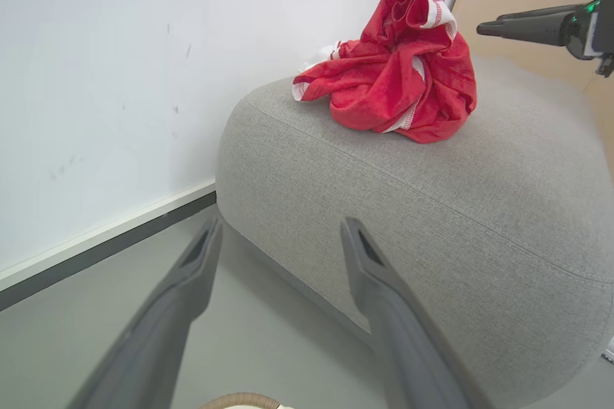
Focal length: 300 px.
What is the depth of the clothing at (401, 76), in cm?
35.2
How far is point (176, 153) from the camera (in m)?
0.57
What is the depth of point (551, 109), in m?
0.53
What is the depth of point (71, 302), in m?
0.47
